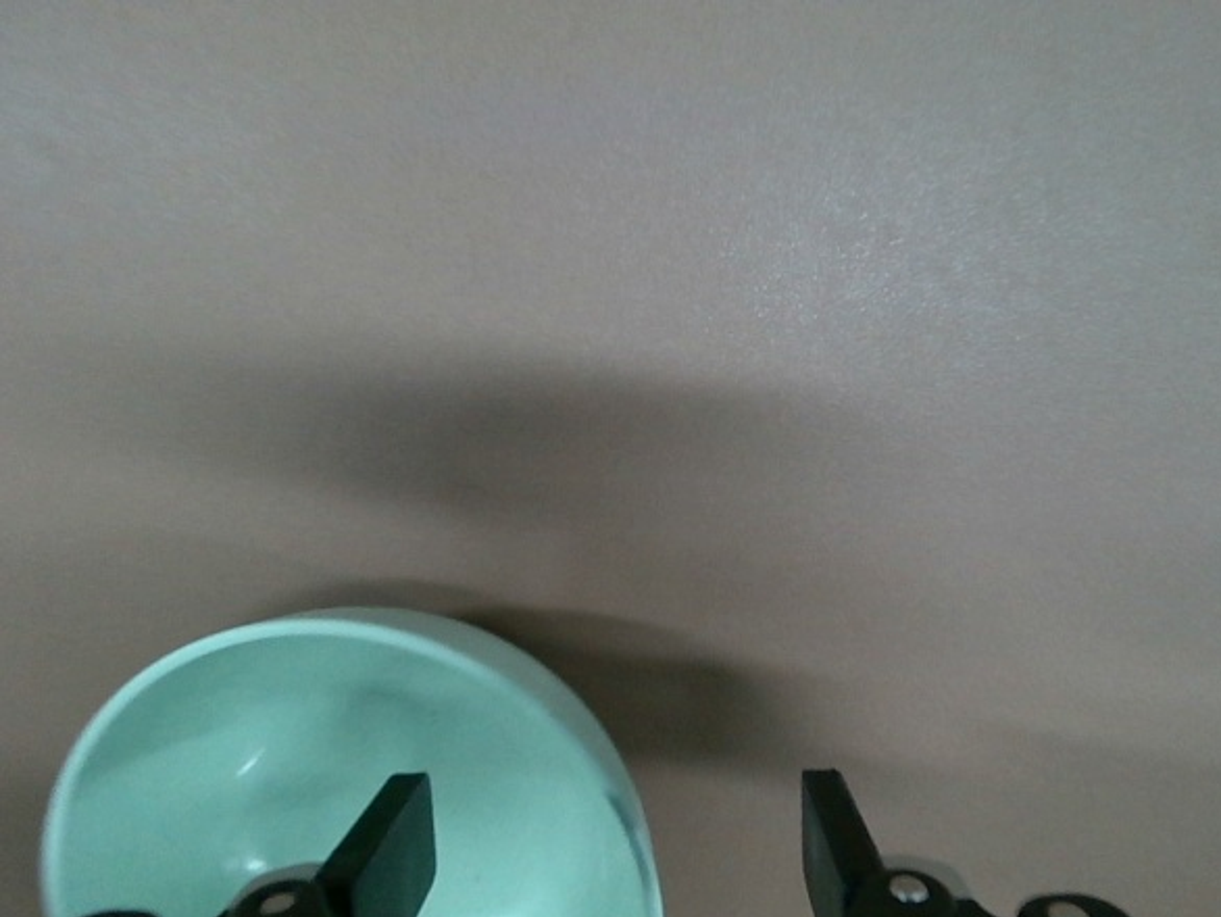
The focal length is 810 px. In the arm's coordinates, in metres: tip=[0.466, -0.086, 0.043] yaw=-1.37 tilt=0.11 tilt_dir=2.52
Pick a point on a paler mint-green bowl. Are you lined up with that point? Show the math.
Paler mint-green bowl: at (234, 761)
Spot straight below the gripper: (625, 771)
Offset right in the image ≈ -0.102 m
Offset up in the image ≈ -0.011 m
Image right, in the arm's axes = (cos(yaw), sin(yaw)) = (cos(-1.37), sin(-1.37)) = (0.199, -0.980)
Image up, in the arm's axes = (-sin(yaw), cos(yaw)) = (0.980, 0.199)
Move = offset right × image right + offset up × image up = -0.102 × (0.199, -0.980) + (-0.011) × (0.980, 0.199) = (-0.031, 0.098) m
Goal = tip + move = (0.466, -0.086) + (-0.031, 0.098) = (0.435, 0.012) m
Length of the move = √((-0.031)² + 0.098²) = 0.103 m
Lined up (within 0.02 m)? 0.103 ≥ 0.02, so no
